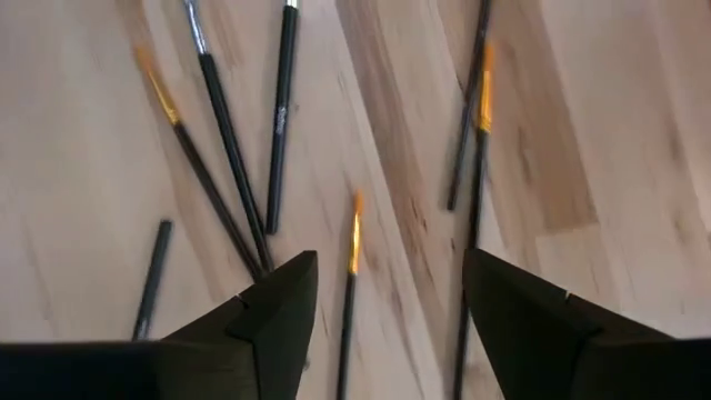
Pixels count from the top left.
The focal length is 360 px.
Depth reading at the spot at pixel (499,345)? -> About 8.4cm.
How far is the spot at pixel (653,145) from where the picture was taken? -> About 15.9cm.
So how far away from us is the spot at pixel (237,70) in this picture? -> About 16.8cm.
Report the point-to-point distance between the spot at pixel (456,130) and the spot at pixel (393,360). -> About 11.1cm.
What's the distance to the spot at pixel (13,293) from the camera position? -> About 17.8cm.
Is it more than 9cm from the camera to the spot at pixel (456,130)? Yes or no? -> Yes.
